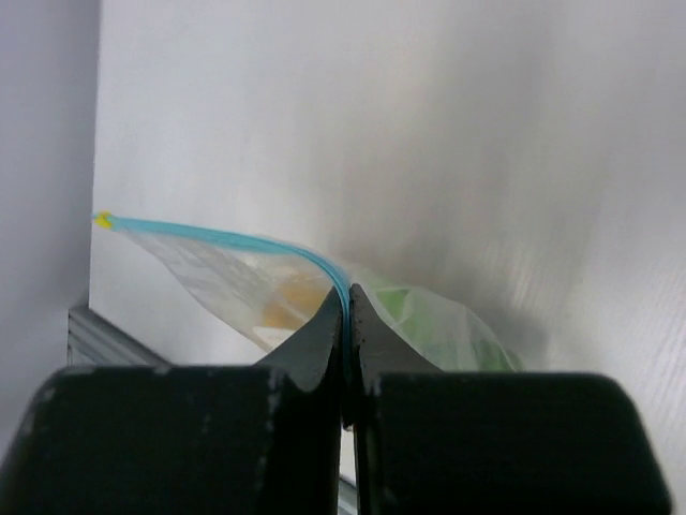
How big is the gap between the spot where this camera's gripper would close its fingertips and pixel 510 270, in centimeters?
22.4

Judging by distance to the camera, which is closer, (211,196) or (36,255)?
(211,196)

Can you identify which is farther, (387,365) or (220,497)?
(387,365)

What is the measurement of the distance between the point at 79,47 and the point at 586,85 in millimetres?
669

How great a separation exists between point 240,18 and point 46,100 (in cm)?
34.7

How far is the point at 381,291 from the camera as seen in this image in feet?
1.272

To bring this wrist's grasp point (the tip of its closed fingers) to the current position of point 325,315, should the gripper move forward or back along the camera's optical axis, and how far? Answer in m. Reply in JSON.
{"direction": "back", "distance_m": 0.023}

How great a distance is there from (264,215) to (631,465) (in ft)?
1.497

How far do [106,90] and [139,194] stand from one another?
17.0 cm

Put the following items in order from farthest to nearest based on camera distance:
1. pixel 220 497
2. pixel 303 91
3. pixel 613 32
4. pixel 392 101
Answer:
pixel 303 91, pixel 392 101, pixel 613 32, pixel 220 497

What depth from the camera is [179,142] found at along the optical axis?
53.3 centimetres

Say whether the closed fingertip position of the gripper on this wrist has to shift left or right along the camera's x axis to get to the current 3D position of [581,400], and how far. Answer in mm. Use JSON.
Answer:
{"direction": "right", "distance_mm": 20}

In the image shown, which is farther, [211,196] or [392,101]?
[211,196]

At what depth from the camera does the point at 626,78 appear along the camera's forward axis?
277mm

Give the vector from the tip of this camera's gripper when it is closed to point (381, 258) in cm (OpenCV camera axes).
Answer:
(3.2, -1.8, 24.4)

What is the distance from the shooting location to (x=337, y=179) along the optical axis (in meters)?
0.410

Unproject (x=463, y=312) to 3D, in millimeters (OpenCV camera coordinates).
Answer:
(98, 45, 353)

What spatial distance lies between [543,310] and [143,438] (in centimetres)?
33.5

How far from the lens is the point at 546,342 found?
0.323 m

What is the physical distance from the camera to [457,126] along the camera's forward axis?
0.341 meters

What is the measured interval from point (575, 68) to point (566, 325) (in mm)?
186

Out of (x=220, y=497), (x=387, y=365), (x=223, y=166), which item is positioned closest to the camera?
(x=220, y=497)

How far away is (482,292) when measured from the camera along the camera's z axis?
1.133 feet

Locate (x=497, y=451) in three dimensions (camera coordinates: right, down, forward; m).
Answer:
(0.011, 0.014, 0.031)

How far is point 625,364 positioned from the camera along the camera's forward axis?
29.7 cm

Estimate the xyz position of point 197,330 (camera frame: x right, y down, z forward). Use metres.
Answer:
(-0.198, 0.094, 0.552)

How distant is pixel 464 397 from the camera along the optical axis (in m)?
0.035
